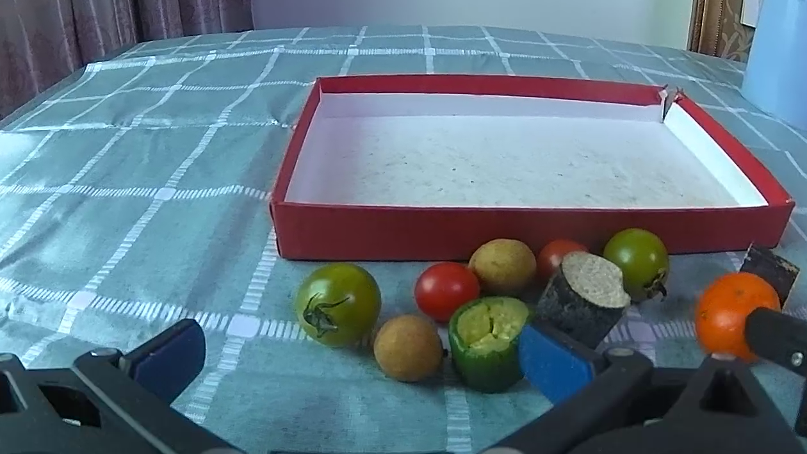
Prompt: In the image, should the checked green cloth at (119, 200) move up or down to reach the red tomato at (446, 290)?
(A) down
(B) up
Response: (A)

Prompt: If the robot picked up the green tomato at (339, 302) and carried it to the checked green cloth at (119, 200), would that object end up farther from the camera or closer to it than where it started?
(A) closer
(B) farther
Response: (B)

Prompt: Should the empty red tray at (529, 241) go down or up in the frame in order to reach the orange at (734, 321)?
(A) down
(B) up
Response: (A)

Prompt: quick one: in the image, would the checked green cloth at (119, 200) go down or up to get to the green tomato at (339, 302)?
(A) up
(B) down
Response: (B)

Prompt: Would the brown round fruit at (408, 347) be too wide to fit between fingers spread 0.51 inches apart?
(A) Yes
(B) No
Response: (A)

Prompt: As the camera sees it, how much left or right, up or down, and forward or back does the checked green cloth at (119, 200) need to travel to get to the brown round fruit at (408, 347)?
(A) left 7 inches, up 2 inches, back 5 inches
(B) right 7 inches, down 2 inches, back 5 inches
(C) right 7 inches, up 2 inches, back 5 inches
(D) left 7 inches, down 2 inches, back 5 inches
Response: (B)

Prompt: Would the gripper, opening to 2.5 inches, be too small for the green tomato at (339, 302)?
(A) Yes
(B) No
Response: (B)

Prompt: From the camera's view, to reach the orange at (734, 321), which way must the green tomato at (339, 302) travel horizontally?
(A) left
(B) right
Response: (B)

